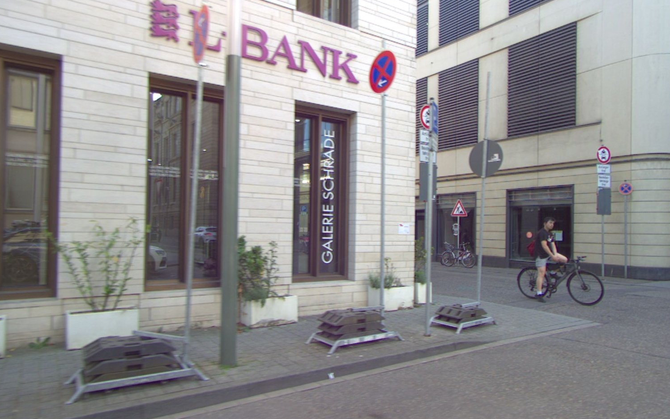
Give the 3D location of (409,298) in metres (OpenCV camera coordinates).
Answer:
(1.42, 1.64, 8.52)

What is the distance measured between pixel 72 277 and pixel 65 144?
5.42 ft

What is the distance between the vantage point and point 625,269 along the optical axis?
16.7 meters

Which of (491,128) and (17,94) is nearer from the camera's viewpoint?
(17,94)

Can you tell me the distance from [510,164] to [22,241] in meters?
18.8

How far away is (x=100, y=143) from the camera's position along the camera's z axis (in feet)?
18.8

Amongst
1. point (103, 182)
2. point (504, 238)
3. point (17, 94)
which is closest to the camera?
point (103, 182)

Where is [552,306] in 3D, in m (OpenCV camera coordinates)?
(4.17, 1.81, 8.75)

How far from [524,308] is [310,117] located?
211 inches

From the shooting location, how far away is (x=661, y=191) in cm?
1635

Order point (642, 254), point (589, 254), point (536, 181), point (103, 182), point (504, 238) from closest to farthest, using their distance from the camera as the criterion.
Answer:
point (103, 182), point (642, 254), point (589, 254), point (536, 181), point (504, 238)

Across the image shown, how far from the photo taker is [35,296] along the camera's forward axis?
5.44 meters

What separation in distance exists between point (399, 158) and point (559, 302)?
4419 millimetres

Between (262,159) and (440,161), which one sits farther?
(440,161)

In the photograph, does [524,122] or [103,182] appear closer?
[103,182]

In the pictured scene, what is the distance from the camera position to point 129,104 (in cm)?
599

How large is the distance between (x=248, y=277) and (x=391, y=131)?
4.01 m

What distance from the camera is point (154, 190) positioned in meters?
18.1

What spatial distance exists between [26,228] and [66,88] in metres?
6.06

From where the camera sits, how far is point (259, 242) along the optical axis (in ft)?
23.3

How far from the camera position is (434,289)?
11339 mm

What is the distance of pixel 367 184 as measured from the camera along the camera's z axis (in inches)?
331

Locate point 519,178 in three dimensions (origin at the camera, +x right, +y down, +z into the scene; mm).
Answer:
(8145, -1324, 20204)
